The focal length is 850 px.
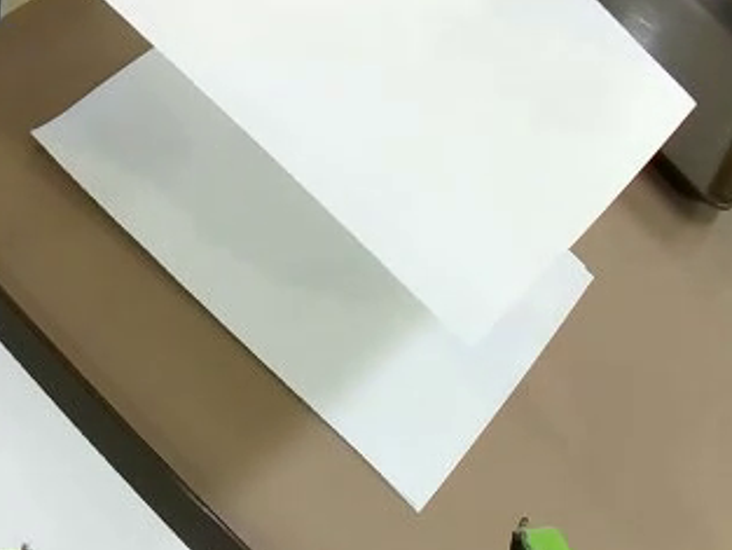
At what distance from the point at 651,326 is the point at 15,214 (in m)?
0.42

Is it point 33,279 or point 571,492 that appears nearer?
point 33,279

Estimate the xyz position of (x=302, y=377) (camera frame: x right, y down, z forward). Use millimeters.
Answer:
(-33, 55, 451)

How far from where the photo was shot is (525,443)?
0.49 meters

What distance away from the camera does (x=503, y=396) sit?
497 millimetres

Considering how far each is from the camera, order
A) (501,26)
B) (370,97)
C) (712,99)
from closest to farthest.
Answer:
(370,97)
(501,26)
(712,99)

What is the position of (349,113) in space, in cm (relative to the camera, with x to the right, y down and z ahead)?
(-0.5, -6.2, 32.4)

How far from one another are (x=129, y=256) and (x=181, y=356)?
0.06m

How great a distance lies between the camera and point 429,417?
47.2 cm

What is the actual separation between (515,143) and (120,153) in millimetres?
231

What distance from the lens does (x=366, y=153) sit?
1.062ft

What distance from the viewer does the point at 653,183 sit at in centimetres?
62.8

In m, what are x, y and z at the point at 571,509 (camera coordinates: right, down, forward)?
(0.126, 0.138, 0.486)

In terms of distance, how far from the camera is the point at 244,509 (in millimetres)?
410

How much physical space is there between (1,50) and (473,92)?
0.29 m

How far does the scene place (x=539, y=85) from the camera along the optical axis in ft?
1.17

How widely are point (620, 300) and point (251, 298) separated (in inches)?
10.31

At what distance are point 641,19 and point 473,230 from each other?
1.547ft

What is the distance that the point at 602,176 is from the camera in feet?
1.18

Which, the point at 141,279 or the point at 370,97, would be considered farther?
the point at 141,279

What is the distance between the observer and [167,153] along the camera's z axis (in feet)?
1.55

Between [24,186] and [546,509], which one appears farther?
[546,509]

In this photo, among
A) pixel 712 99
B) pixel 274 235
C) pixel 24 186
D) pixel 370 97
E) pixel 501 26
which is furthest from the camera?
pixel 712 99
